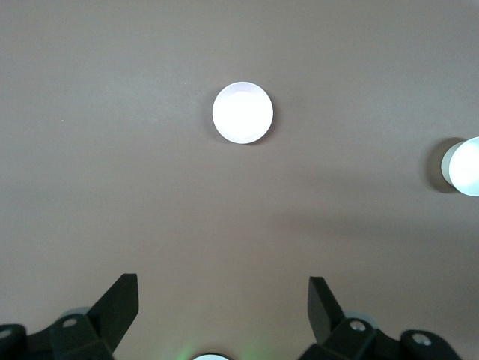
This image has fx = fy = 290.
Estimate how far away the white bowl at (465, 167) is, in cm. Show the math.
Physical size ≈ 9.8 cm
Edge pixels: (459, 142), (459, 192)
Size in pixels = 192 - 142 = 50 px
Distance from the camera = focal length * physical size / size in pixels = 290 * 9.8 / 50 = 56.8 cm
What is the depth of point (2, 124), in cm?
64.1
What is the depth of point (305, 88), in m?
0.599
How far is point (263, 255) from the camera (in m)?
0.660
